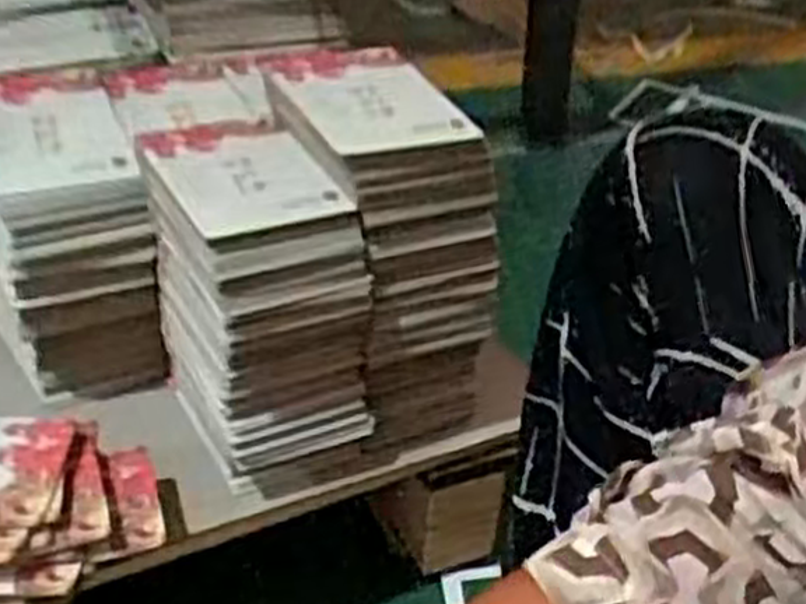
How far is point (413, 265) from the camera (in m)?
0.668
